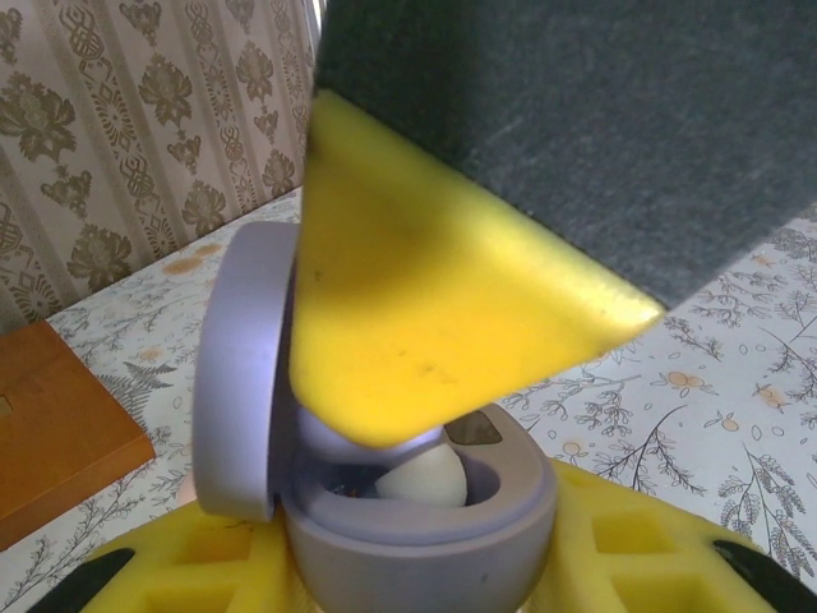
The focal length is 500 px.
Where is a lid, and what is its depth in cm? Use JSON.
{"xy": [243, 379], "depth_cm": 4.9}
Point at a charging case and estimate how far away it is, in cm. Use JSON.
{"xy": [373, 554], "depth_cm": 5.4}
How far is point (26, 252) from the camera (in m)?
0.44
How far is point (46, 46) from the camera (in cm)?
43.3
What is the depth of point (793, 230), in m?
0.47
